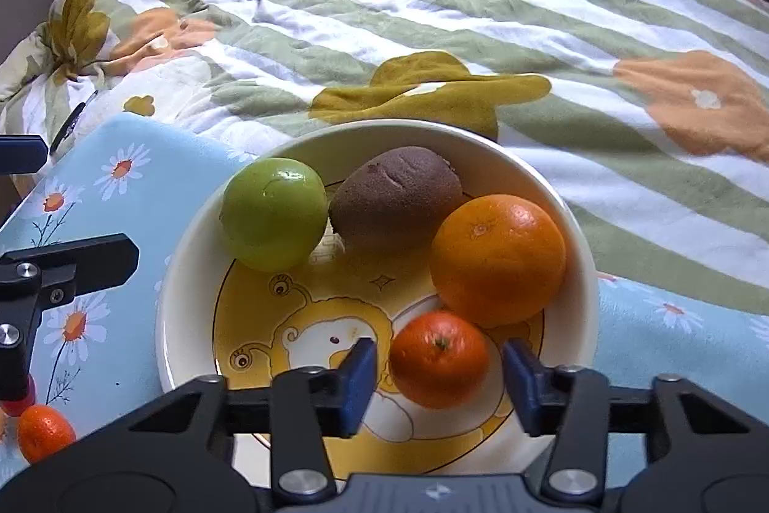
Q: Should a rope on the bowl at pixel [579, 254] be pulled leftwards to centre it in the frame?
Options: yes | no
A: yes
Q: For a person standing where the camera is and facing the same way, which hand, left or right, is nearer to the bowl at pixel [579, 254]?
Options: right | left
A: right
